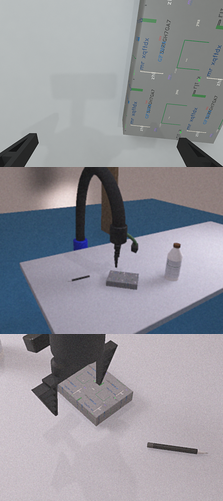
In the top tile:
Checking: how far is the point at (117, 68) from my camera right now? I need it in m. 0.134
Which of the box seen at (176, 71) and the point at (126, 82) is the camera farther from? point at (126, 82)
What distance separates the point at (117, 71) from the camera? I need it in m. 0.135
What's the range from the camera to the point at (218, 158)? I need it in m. 0.173
